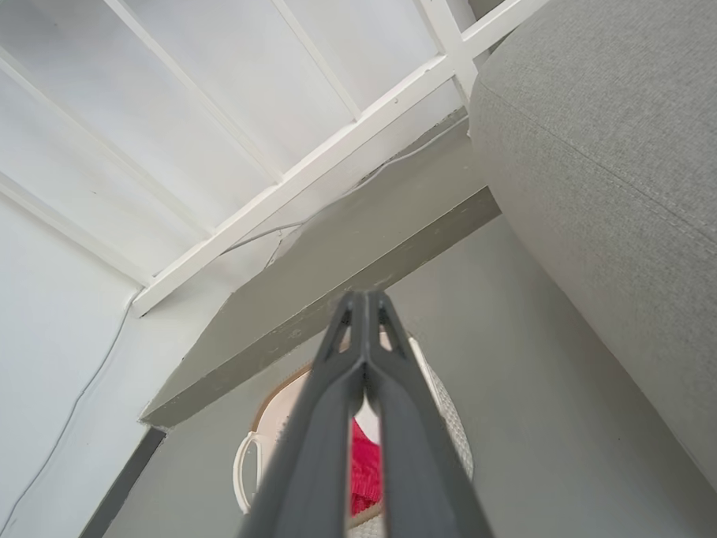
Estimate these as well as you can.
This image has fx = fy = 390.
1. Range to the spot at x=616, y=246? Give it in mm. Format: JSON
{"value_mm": 243}
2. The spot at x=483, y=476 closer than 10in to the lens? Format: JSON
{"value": false}
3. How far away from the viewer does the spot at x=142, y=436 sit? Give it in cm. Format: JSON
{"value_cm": 89.6}
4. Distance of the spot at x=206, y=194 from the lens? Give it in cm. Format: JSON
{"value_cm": 98.3}
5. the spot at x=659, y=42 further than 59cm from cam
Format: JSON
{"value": false}
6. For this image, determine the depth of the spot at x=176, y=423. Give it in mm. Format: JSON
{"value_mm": 919}
